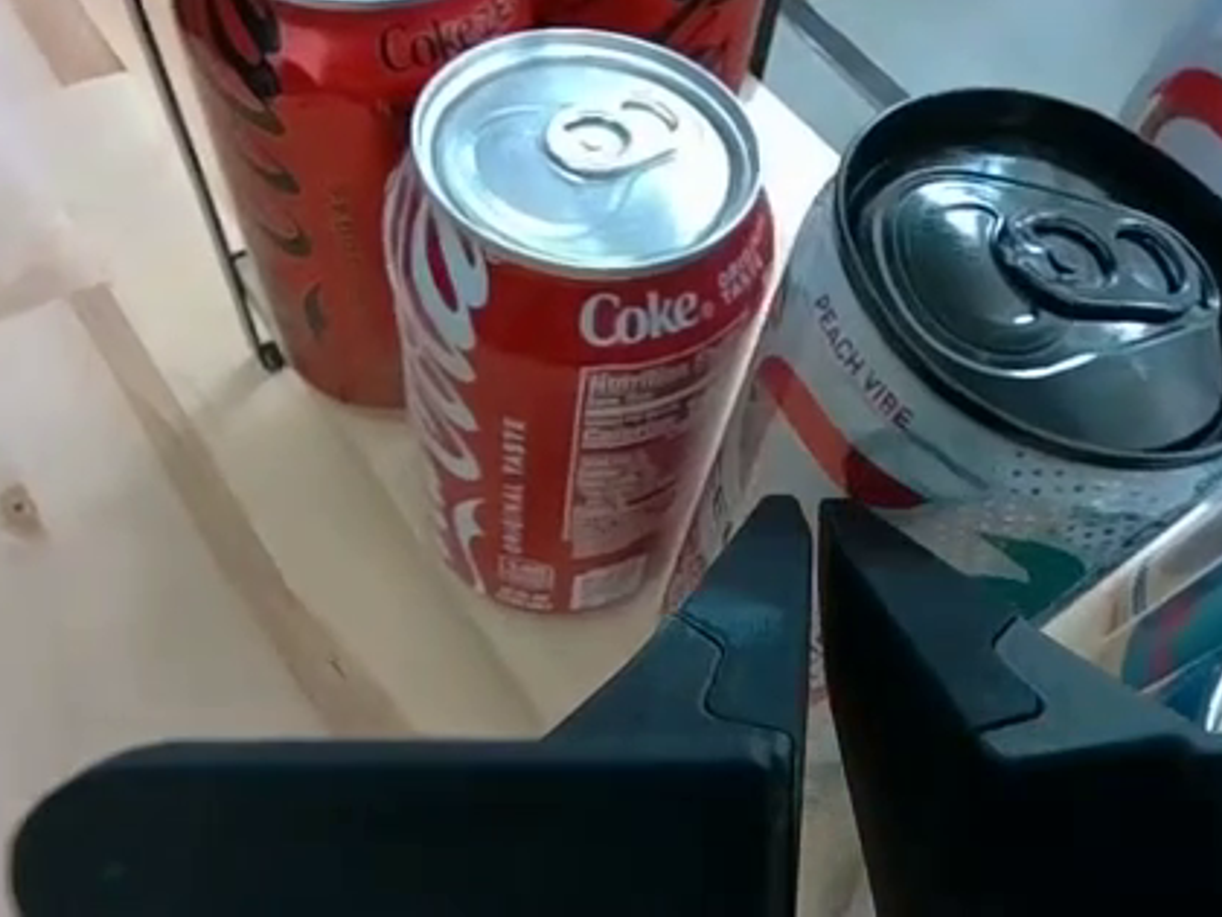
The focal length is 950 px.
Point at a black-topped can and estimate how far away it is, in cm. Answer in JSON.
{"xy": [1022, 365], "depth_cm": 10.4}
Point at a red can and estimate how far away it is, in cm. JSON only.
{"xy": [577, 216], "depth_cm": 13.8}
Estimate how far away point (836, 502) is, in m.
0.105
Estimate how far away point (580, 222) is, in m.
0.138
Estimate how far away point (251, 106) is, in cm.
16.7
